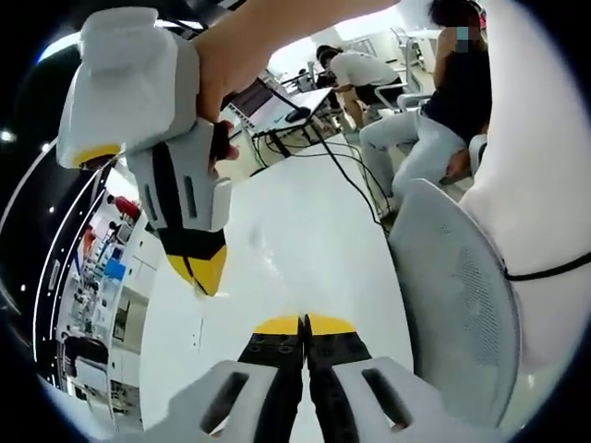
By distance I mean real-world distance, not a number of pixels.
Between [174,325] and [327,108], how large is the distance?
9.094 feet

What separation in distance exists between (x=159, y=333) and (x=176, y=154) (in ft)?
3.00

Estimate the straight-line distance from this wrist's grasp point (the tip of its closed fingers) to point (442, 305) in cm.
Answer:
24.5

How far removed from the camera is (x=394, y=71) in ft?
3.92

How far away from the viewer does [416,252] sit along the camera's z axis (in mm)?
290

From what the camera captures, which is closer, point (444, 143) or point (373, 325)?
point (373, 325)

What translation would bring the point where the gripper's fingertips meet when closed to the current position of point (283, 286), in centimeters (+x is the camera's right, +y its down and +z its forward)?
(-4.0, 10.2, 32.3)

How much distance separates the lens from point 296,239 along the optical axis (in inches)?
20.13

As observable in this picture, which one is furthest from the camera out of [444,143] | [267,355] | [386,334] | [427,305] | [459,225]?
[444,143]

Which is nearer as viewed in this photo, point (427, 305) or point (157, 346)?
point (427, 305)

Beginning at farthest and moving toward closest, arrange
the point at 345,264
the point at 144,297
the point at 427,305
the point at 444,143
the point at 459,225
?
the point at 144,297 → the point at 444,143 → the point at 345,264 → the point at 427,305 → the point at 459,225

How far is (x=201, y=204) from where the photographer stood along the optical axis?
10.0cm

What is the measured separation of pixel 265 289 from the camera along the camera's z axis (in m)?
0.47

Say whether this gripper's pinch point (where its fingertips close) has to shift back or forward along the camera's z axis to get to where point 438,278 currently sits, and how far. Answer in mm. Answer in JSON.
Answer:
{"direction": "forward", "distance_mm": 109}

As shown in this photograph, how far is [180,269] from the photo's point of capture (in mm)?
126

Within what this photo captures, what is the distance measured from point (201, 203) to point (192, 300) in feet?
2.17

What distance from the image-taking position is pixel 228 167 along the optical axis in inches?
134.65

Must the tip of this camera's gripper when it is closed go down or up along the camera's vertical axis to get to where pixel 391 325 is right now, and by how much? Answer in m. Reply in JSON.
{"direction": "down", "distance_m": 0.130}

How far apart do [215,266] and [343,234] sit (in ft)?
1.17

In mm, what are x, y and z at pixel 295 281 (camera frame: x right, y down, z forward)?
(-12, 138, 439)

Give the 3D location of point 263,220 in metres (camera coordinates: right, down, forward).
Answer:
(-0.122, -0.007, 0.631)

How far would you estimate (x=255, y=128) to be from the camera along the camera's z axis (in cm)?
73.4

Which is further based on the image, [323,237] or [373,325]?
[323,237]

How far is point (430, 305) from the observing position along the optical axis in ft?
0.80

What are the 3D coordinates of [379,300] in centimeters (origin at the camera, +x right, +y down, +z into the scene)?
(14.6, 14.5, 32.2)

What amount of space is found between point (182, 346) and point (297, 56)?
4362 mm

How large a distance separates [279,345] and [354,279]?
1.077 feet
